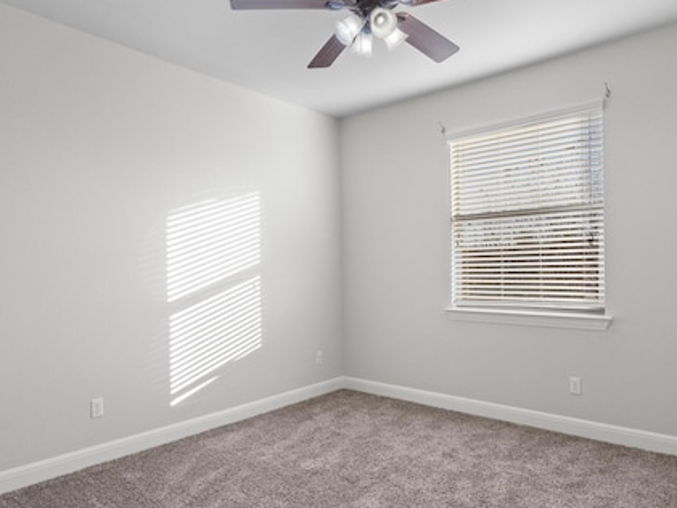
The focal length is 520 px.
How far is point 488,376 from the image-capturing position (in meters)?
3.98

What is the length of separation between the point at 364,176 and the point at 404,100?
2.49 ft

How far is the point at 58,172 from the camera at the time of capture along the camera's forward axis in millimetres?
3137

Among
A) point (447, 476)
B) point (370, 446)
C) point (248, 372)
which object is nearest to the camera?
point (447, 476)

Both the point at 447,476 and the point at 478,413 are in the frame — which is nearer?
the point at 447,476

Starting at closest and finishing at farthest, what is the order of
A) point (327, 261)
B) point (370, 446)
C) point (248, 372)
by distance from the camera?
point (370, 446)
point (248, 372)
point (327, 261)

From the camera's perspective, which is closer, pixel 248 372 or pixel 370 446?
pixel 370 446

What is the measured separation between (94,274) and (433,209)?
258cm

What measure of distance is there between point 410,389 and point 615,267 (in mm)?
1949

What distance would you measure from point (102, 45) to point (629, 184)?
11.3 ft

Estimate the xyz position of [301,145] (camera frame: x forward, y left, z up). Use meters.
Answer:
(4.68, 0.32, 0.97)

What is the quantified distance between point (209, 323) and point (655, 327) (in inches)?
118

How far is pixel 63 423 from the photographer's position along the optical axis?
3108 mm

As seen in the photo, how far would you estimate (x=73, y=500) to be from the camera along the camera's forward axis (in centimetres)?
272

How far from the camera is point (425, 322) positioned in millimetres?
4383

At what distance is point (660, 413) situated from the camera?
3.16 m

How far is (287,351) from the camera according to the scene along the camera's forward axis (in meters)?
4.48

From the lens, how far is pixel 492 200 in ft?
13.1

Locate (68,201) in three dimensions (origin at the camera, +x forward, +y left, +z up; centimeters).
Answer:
(317, 161, 31)

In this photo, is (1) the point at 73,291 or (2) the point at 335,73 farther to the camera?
(2) the point at 335,73

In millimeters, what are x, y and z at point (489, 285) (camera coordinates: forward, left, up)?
(4039, -1187, -245)

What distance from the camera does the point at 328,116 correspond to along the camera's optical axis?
16.2 ft

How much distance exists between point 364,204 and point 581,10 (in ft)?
7.86
